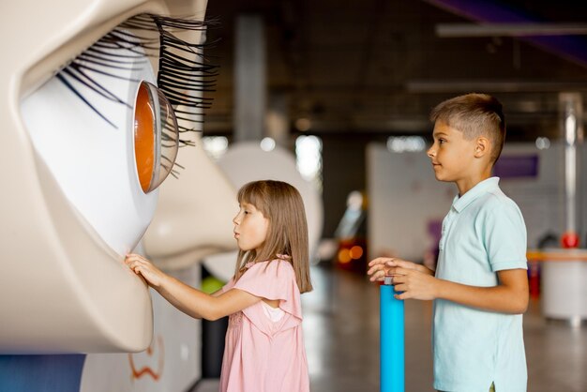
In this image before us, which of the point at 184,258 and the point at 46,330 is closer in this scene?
the point at 46,330

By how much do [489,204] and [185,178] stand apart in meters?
0.85

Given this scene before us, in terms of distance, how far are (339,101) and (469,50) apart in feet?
19.9

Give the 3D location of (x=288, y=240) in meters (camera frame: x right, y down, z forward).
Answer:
(-0.01, 0.10, 1.80)

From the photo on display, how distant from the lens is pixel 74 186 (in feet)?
3.96

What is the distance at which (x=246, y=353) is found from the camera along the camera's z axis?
5.72ft

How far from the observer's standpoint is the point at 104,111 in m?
1.26

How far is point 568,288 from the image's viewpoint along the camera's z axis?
820cm

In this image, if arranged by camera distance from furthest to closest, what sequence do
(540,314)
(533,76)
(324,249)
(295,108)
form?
(295,108) → (533,76) → (324,249) → (540,314)

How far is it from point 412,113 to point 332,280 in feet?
23.8

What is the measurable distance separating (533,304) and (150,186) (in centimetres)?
927

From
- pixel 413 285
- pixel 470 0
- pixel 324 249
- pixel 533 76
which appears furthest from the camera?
pixel 533 76

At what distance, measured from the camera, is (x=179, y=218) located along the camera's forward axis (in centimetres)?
213

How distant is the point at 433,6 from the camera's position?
1005cm

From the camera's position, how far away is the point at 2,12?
1.07m

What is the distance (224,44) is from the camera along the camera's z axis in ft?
41.4

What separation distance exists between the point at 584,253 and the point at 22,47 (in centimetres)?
770

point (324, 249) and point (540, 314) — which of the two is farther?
point (324, 249)

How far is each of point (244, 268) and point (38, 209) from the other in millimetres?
796

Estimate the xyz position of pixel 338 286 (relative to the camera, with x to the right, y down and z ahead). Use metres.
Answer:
(0.74, 1.47, 13.08)

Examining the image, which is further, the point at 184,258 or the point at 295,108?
the point at 295,108

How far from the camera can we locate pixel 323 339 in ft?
23.0

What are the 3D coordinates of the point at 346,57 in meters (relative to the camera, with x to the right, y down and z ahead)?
(0.89, -2.33, 13.59)
